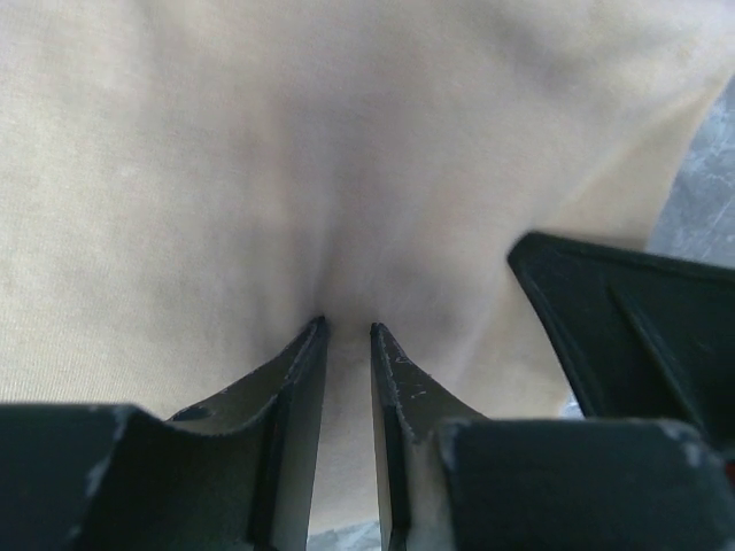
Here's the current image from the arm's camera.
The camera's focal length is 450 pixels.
Test item: indicate whether the wrinkled tan cloth seen at (227, 171) is located left or right of the gripper.
Should be left.
Robot self-check: advance 4.5 centimetres in gripper direction; still short of the wrinkled tan cloth seen at (227, 171)?
No
